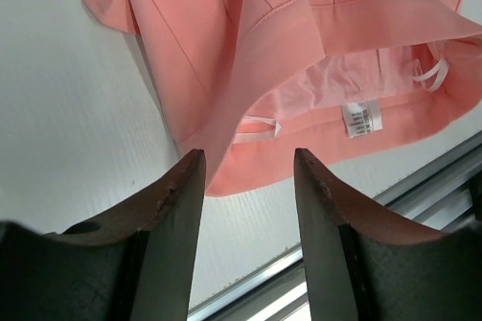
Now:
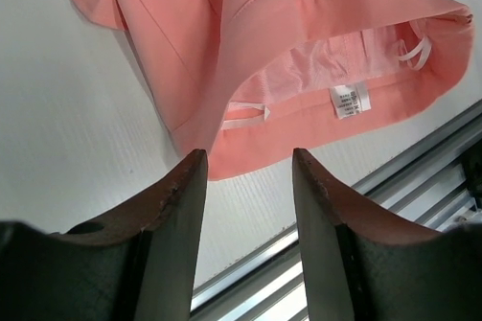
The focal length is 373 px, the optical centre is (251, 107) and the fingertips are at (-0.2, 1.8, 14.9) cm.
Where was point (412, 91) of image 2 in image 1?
[425, 113]
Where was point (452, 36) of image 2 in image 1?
[472, 60]
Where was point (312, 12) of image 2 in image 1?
[330, 27]
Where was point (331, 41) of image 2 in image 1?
[346, 57]
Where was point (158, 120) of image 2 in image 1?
[165, 130]
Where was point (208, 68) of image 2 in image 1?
[221, 80]
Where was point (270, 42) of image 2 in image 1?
[289, 57]
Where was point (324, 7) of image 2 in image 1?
[342, 22]
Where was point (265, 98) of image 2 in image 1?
[276, 113]
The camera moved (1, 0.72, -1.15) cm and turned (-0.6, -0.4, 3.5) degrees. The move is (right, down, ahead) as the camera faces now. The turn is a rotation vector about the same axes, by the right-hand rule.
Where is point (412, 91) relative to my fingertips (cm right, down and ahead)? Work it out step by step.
In image 1: (425, 113)
Lens distortion: small
Corrected for the turn = (425, 113) rotated by (0.6, 0.4, -3.5) degrees = (428, 98)
Shift in x = 428 - 412 = 16 px
Pixels from centre = 428 - 251 = 177 px
Depth = (focal length * move right - pixels from centre * move ahead) / shift = (373 * 1 - 177 * (-1.15)) / 16 = (373 - (-203.55)) / 16 = 576.55 / 16 = 36.0 cm
Right of the camera = (x - centre x) * depth / focal length = (412 - 251) * 36.0 / 373 = 15.5 cm
Down from the camera = (y - centre y) * depth / focal length = (91 - 107) * 36.0 / 373 = -1.5 cm
From the fingertips = (right, down, depth) - fingertips = (15.5, -1.5, 36.0) - (-0.2, 1.8, 14.9) = (15.7, -3.3, 21.1) cm
Is that point where the fingertips would close? no
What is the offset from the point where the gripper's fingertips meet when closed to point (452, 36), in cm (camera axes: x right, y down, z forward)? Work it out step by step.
In image 1: (472, 60)
Lens distortion: small
Corrected for the turn = (472, 60) rotated by (0.6, 0.4, -3.5) degrees = (472, 42)
Shift in x = 472 - 452 = 20 px
Pixels from centre = 472 - 251 = 221 px
Depth = (focal length * move right - pixels from centre * move ahead) / shift = (373 * 1 - 221 * (-1.15)) / 20 = (373 - (-254.15)) / 20 = 627.15 / 20 = 31.4 cm
Right of the camera: about 17.1 cm
Down from the camera: about -6.0 cm
From the fingertips = (right, down, depth) - fingertips = (17.1, -6.0, 31.4) - (-0.2, 1.8, 14.9) = (17.3, -7.8, 16.5) cm
Is that point where the fingertips would close? no
